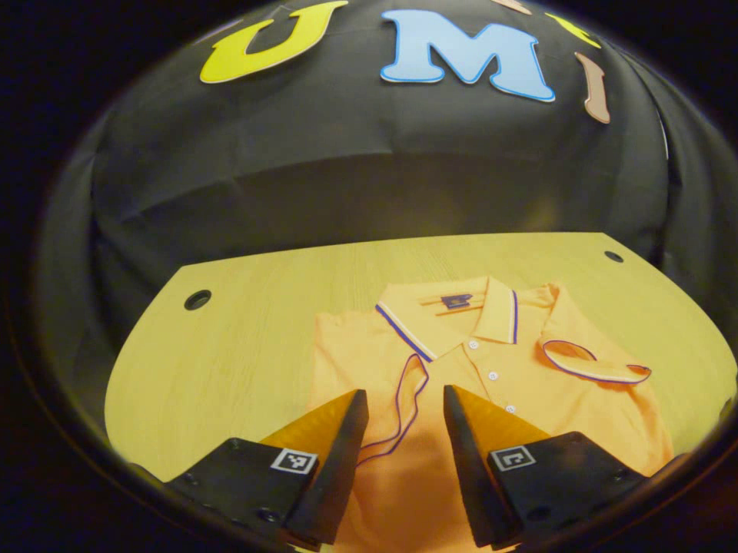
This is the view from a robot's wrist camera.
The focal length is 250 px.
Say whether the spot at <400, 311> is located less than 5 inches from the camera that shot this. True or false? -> False
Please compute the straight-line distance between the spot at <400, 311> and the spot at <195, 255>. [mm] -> About 586 millimetres apart.
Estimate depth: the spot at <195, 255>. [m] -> 0.545 metres from the camera.
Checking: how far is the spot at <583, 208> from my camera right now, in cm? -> It's about 46.9 centimetres away.
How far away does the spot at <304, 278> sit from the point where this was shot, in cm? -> It's about 37.6 centimetres away.
